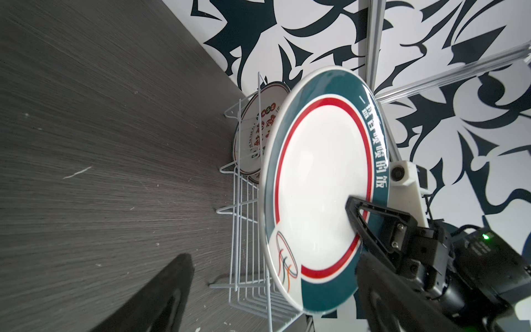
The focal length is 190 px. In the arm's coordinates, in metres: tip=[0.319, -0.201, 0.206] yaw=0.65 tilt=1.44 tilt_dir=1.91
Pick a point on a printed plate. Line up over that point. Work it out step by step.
Printed plate: pixel (255, 135)
Going straight down, the gripper lands at: (56, 296)
Error right in the picture ≈ 0.141 m
Error up in the picture ≈ 0.306 m
Picture right, in the arm's axes = (cos(yaw), sin(yaw)) = (cos(0.65), sin(0.65)) = (0.796, 0.605)
Picture up, in the arm's axes = (-sin(yaw), cos(yaw)) = (-0.605, 0.796)
Move = error right × picture right + error up × picture up = 0.141 × (0.796, 0.605) + 0.306 × (-0.605, 0.796) = (-0.073, 0.329) m
New position = tip + move = (0.319, -0.201) + (-0.073, 0.329) = (0.246, 0.128) m
Distance to move = √((-0.073)² + 0.329²) = 0.337 m
Lined up to begin with (within 0.02 m)? 0.337 ≥ 0.02, so no
